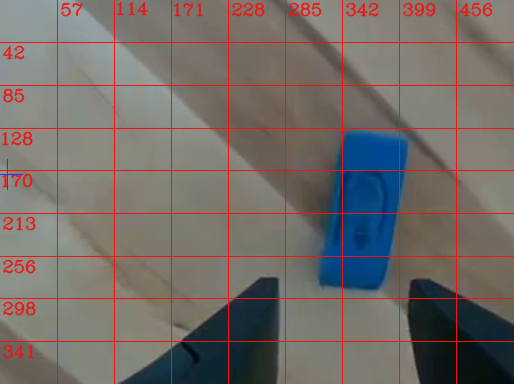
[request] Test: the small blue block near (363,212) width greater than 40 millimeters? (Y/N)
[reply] N
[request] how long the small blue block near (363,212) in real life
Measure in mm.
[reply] Looks like 48 millimeters.
